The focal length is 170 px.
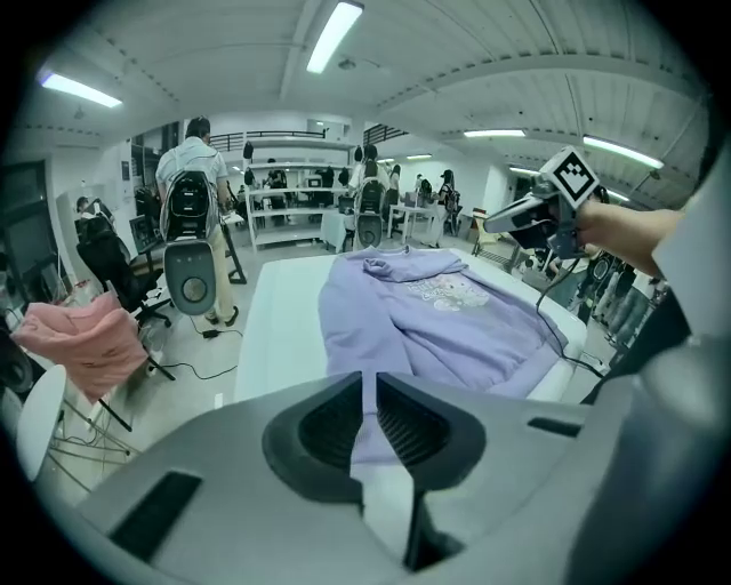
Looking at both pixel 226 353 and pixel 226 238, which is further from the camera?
pixel 226 238

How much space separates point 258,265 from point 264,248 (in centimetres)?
76.1

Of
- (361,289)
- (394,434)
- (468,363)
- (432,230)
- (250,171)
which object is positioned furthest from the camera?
(432,230)

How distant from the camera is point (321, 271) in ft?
1.460

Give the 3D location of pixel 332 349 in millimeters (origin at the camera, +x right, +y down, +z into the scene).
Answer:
(-51, 83, 232)

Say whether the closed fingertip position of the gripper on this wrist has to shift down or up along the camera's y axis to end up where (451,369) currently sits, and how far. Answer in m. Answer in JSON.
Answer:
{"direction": "down", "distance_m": 0.055}

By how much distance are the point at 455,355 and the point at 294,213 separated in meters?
3.138

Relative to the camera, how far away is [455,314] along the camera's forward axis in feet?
1.047

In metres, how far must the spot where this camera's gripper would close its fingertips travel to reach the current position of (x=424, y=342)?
0.149

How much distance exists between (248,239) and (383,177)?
2.974m

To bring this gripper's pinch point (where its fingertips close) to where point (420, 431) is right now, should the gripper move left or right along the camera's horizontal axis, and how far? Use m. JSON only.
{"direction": "right", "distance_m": 0.020}

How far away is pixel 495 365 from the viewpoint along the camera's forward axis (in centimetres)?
21.3

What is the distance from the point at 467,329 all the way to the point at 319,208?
3.259 meters

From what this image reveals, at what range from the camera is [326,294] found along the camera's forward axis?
0.326m

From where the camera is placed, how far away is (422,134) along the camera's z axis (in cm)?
335.1

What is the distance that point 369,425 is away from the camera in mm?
151

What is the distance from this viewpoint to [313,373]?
0.200 metres

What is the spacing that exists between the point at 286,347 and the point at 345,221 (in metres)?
2.248

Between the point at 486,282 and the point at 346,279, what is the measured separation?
0.376m

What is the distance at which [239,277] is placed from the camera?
5.995 ft

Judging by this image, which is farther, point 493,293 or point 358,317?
point 493,293

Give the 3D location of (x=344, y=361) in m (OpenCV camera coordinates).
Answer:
(-0.033, 0.095, 0.218)

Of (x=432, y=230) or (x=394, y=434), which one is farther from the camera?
(x=432, y=230)

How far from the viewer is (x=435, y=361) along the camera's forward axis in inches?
8.37

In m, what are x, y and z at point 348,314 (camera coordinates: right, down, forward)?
(-0.033, 0.040, 0.276)

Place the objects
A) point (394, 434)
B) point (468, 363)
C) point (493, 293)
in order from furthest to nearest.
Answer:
1. point (493, 293)
2. point (468, 363)
3. point (394, 434)

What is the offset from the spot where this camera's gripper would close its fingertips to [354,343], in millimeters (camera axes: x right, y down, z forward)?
(-28, 21, 124)
